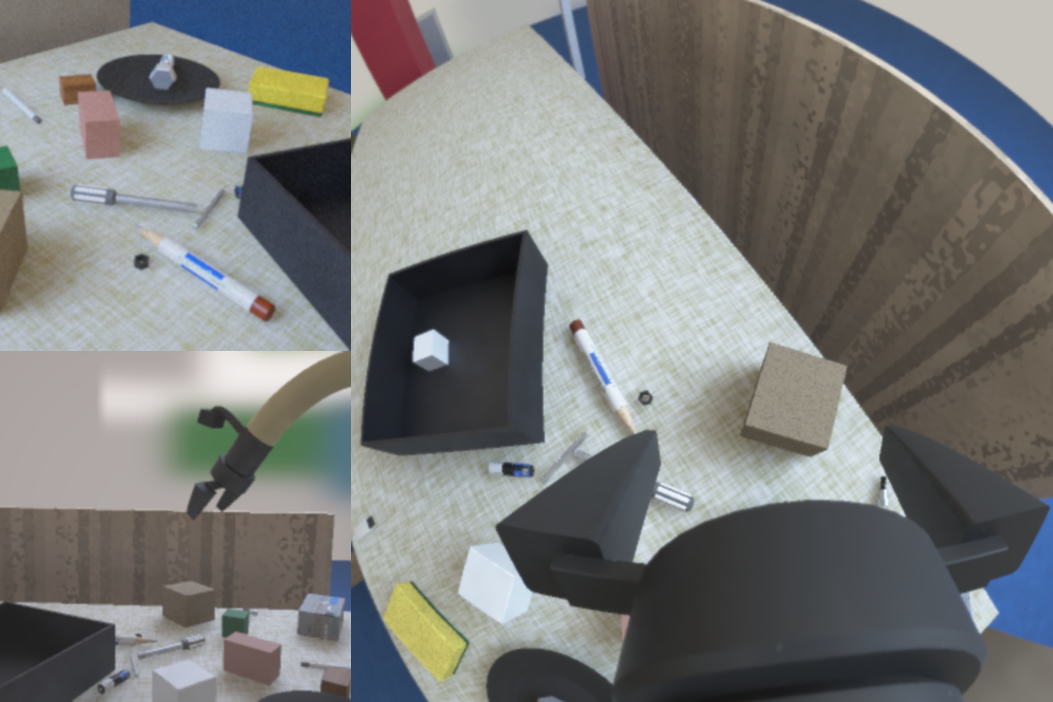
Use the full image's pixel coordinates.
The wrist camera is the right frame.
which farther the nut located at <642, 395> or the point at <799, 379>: The nut located at <642, 395>
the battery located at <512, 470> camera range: 33 cm
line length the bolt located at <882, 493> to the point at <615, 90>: 150 cm
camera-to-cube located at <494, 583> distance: 25 cm
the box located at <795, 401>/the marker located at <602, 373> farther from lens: The marker
